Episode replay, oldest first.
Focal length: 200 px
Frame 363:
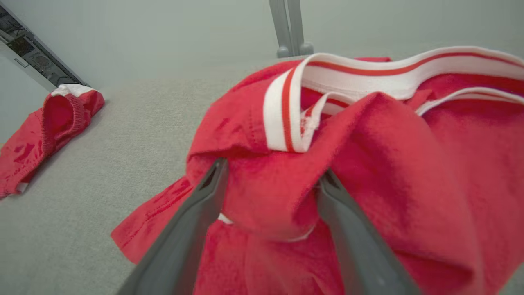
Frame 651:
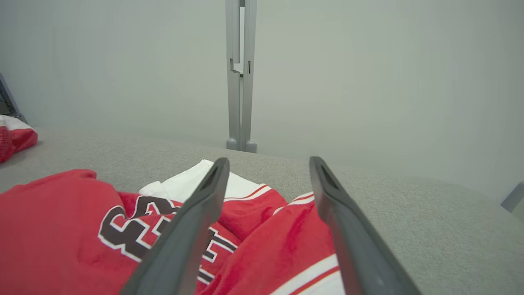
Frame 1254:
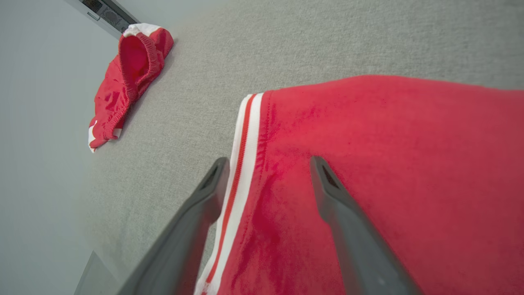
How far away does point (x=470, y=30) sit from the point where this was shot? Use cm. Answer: 12.8 centimeters.
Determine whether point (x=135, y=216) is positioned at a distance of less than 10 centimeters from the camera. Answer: No.
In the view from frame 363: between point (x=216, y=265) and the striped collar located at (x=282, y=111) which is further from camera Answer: Point (x=216, y=265).
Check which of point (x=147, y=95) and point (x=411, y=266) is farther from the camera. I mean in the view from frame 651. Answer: Point (x=147, y=95).
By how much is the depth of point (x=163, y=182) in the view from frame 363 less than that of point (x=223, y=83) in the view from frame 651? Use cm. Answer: 40.9 centimeters.
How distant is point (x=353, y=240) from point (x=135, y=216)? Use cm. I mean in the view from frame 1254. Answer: 27.0 centimeters.
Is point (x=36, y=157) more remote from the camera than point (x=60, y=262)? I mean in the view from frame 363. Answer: Yes.
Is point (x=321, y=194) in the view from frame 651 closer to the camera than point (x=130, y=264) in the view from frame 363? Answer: Yes.
